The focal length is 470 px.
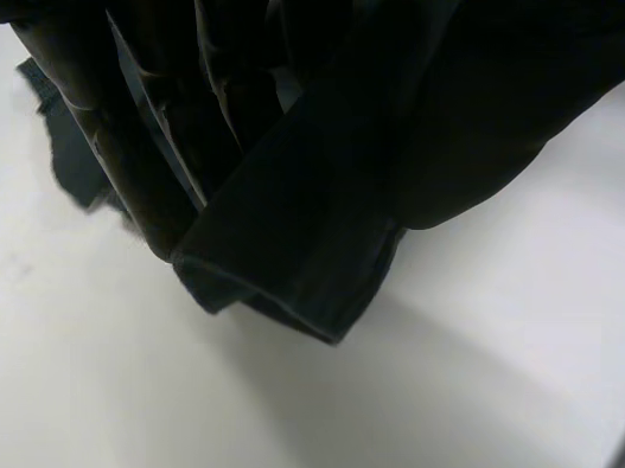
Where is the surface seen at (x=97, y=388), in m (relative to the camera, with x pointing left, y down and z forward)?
(0.111, 0.080, 0.233)

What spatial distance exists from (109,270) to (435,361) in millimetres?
193

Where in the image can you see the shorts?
(287, 249)

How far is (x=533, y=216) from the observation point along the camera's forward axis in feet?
0.696

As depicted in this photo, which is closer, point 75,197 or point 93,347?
point 93,347

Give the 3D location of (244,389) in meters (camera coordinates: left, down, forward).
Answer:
(0.031, 0.072, 0.211)

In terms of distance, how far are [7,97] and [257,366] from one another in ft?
1.344

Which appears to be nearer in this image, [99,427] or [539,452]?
[539,452]

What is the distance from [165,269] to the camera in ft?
0.856

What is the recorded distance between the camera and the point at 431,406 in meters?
0.185

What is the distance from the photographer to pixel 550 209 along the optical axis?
0.211 m

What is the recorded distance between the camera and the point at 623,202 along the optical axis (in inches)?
7.97

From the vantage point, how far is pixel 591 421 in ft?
0.548

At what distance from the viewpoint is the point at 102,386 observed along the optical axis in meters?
0.232

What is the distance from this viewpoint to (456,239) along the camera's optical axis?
0.218 m

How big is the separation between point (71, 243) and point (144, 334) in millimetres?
100

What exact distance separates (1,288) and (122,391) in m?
0.134

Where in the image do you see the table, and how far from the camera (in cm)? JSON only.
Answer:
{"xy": [155, 438], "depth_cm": 21.0}

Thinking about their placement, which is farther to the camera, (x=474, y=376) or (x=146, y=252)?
(x=146, y=252)
